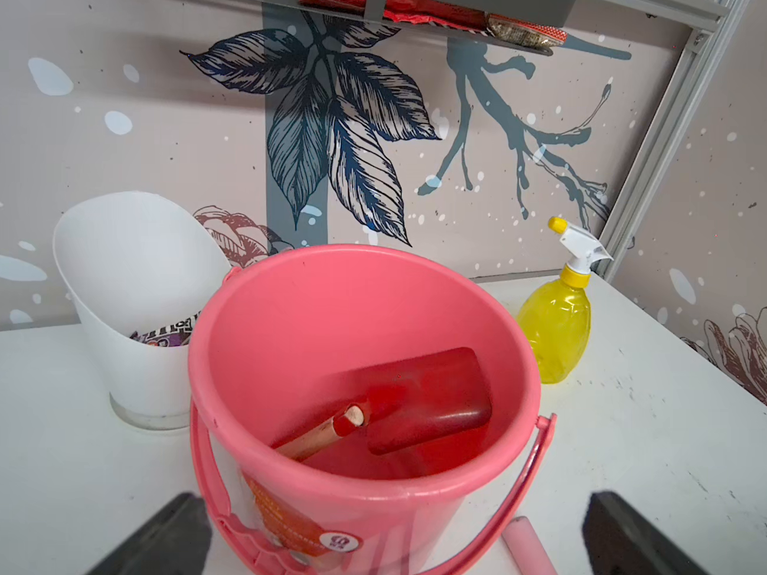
the red shovel at <421, 404> forward offset from the jaw tips along the tool axis	156mm
the pink bucket at <268, 317> L-R distance from jaws	left by 98mm
fingertips to the pink bucket at <268, 317> along approach axis	193mm
